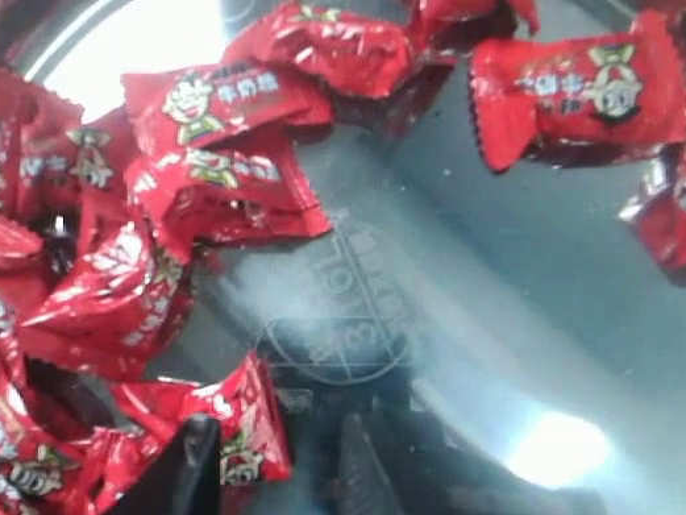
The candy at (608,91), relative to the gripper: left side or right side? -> right
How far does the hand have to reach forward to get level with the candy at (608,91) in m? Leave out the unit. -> 0.033
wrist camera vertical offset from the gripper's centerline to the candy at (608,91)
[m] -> 0.063 up
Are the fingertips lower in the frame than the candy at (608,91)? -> yes
